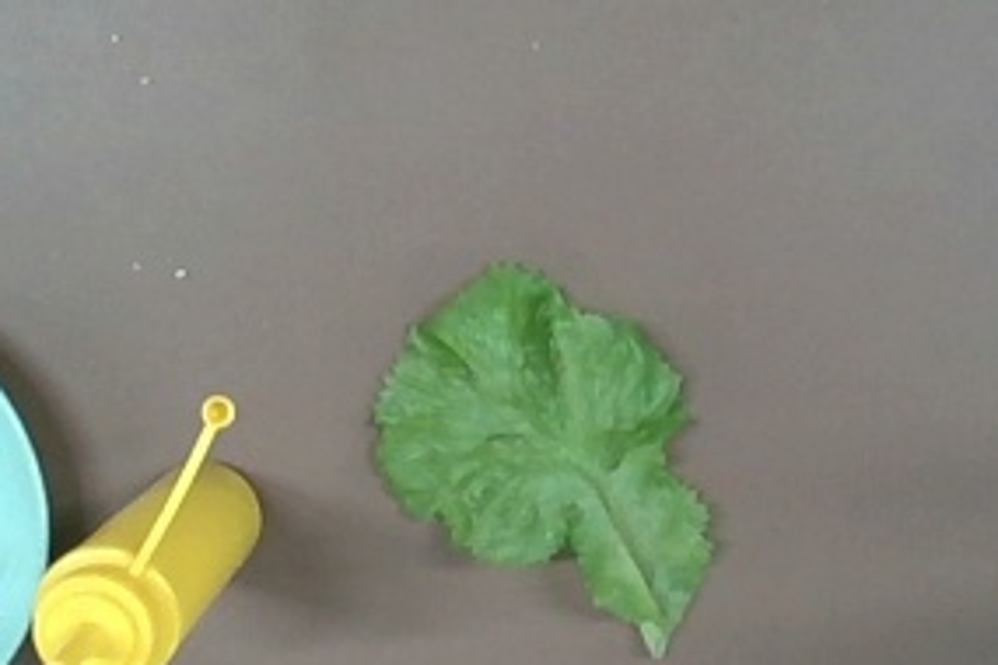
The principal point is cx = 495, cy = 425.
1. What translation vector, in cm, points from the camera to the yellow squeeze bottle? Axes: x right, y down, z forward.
(-11.3, 5.2, 41.3)
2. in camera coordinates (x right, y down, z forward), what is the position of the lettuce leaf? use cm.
(1.4, -0.6, 54.3)
